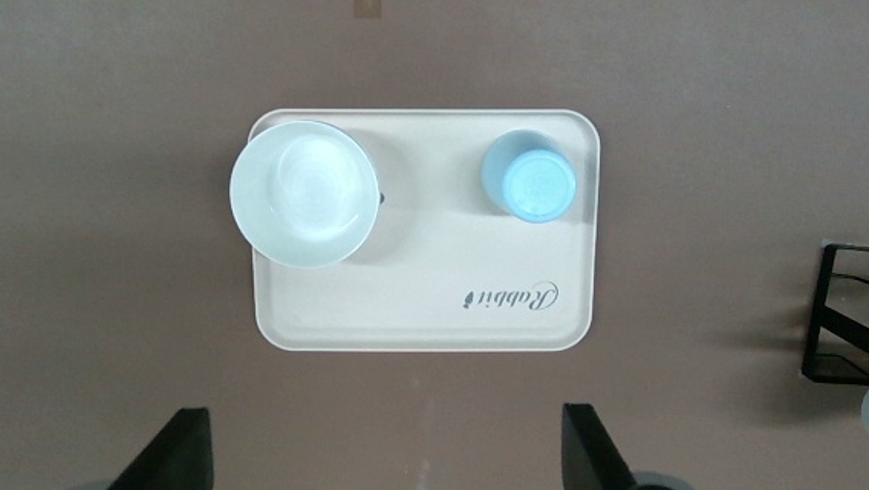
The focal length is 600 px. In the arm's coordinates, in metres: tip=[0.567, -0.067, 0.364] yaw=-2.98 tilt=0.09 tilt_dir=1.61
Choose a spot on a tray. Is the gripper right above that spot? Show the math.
Tray: at (450, 273)
Going straight down, the gripper lands at: (420, 187)
Offset right in the picture ≈ 0.026 m
Offset up in the picture ≈ -0.079 m
Picture right, in the arm's axes = (cos(yaw), sin(yaw)) = (cos(-2.98), sin(-2.98)) = (-0.987, -0.161)
Picture up, in the arm's axes = (-sin(yaw), cos(yaw)) = (0.161, -0.987)
Move = offset right × picture right + offset up × picture up = 0.026 × (-0.987, -0.161) + (-0.079) × (0.161, -0.987) = (-0.038, 0.074) m
New position = tip + move = (0.567, -0.067) + (-0.038, 0.074) = (0.529, 0.007) m
Length of the move = √((-0.038)² + 0.074²) = 0.083 m
Lined up (within 0.02 m)? 0.083 ≥ 0.02, so no
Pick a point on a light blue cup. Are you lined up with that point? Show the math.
Light blue cup: at (530, 178)
Going straight down, the gripper lands at: (420, 187)
Offset right in the picture ≈ 0.083 m
Offset up in the picture ≈ 0.022 m
Picture right, in the arm's axes = (cos(yaw), sin(yaw)) = (cos(-2.98), sin(-2.98)) = (-0.987, -0.161)
Picture up, in the arm's axes = (-sin(yaw), cos(yaw)) = (0.161, -0.987)
Move = offset right × picture right + offset up × picture up = 0.083 × (-0.987, -0.161) + 0.022 × (0.161, -0.987) = (-0.078, -0.035) m
New position = tip + move = (0.567, -0.067) + (-0.078, -0.035) = (0.489, -0.102) m
Length of the move = √((-0.078)² + (-0.035)²) = 0.085 m
Lined up (within 0.02 m)? 0.085 ≥ 0.02, so no
